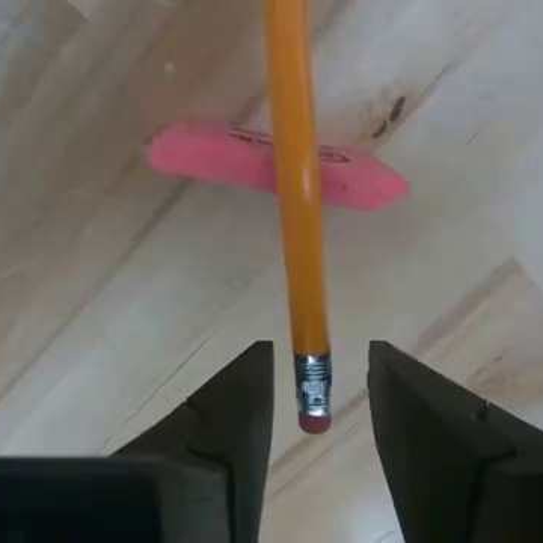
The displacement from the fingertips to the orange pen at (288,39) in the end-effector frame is 1 cm to the left, 6 cm up and 1 cm back.
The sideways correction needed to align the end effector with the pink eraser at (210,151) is 2 cm to the left.
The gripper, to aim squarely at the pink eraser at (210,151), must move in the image up.
